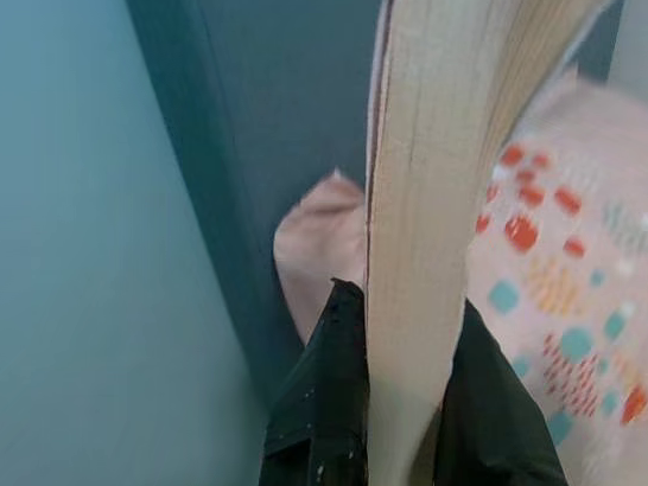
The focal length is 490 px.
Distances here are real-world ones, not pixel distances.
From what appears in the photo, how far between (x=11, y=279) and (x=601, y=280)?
0.493 metres

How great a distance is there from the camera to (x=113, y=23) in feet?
1.158

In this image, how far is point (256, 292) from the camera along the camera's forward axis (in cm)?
45.6

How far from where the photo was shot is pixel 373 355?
0.071 metres

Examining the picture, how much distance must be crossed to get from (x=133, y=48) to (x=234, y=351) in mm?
350

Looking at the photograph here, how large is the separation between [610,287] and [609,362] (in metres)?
0.069

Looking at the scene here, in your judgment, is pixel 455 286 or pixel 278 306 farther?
pixel 278 306

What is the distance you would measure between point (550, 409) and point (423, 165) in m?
0.389

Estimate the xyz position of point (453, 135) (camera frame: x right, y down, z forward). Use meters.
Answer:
(0.017, -0.014, 0.064)

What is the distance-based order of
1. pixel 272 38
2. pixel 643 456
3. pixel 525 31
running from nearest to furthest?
pixel 525 31
pixel 272 38
pixel 643 456

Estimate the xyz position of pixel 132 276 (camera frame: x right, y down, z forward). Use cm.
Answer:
(-17.5, 3.1, 44.4)

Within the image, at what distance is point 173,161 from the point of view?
431 millimetres

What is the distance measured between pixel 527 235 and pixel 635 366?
0.147 metres

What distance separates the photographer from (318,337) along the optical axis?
0.076 meters

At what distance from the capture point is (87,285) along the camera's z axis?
1.362 ft

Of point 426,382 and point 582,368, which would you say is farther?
point 582,368

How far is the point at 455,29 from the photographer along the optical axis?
6.1cm

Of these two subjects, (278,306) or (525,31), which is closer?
(525,31)

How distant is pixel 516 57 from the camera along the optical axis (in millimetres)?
63

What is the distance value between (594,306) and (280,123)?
1.026 ft

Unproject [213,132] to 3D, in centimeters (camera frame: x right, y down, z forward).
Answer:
(-8.4, -8.4, 37.0)

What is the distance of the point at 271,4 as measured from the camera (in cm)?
33.7

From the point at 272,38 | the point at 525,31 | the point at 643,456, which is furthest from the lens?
the point at 643,456
